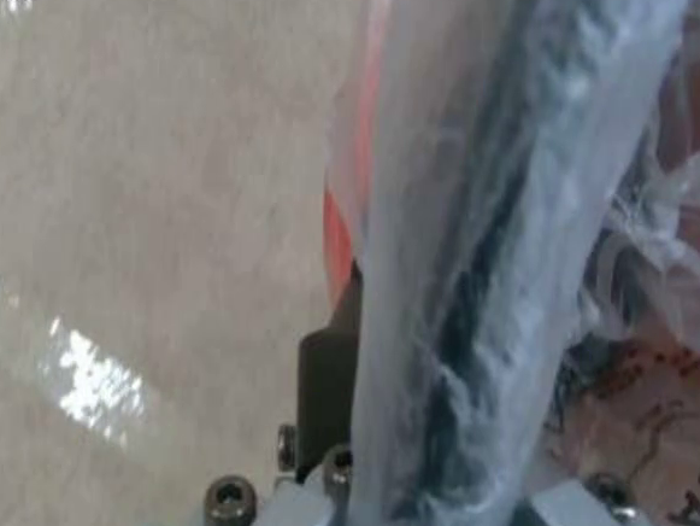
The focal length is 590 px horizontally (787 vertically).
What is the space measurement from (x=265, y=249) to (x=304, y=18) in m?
0.137

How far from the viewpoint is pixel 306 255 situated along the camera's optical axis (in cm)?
46.9

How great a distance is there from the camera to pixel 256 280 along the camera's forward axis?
0.459 meters

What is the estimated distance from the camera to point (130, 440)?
441mm

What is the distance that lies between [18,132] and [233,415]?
8.82 inches

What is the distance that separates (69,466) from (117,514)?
0.047m

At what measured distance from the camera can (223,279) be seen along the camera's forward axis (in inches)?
17.73

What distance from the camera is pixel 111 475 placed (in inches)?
17.27

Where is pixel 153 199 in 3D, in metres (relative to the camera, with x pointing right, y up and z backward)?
(-0.148, 0.035, -0.434)

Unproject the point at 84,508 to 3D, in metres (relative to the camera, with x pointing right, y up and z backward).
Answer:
(-0.207, -0.143, -0.435)

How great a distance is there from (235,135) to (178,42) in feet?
0.215

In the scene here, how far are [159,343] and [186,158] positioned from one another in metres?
0.108

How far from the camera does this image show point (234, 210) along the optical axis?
44.8 centimetres

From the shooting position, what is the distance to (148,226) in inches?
17.08

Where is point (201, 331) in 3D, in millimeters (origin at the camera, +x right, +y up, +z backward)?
(-116, -40, -448)

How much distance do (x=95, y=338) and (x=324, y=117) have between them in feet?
0.712

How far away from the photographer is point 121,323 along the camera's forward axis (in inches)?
17.06

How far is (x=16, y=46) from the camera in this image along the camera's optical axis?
416mm
